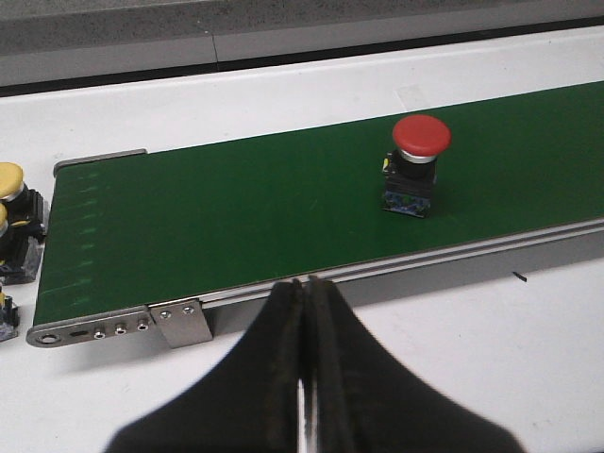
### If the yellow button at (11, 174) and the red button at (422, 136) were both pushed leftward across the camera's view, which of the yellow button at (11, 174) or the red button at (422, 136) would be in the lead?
the yellow button

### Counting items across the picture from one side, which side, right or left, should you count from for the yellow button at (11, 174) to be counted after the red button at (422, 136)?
right

